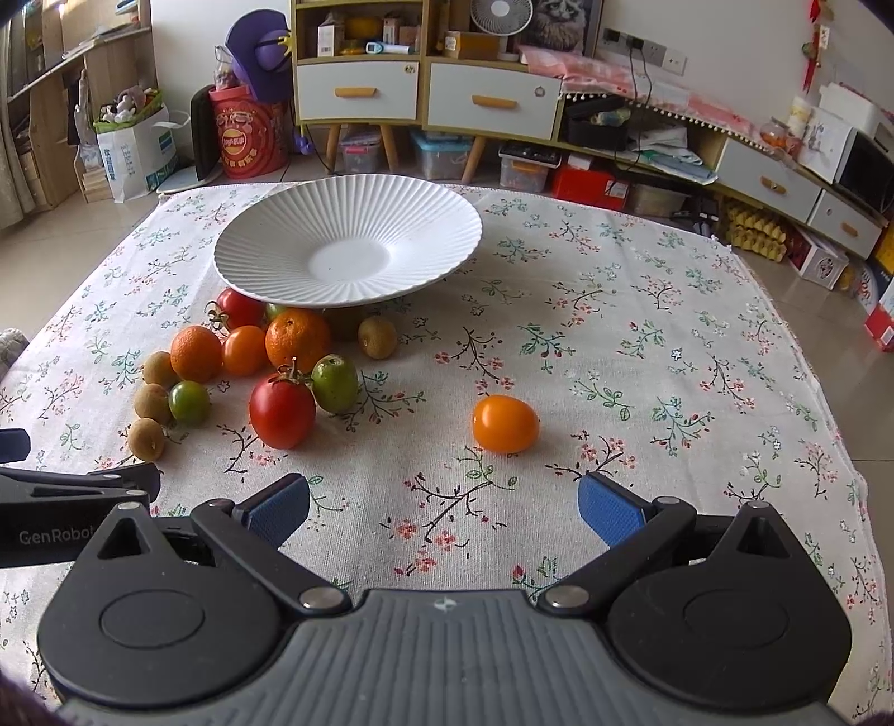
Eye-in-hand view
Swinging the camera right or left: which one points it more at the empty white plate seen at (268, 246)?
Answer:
left
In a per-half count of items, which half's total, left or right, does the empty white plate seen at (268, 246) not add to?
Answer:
right
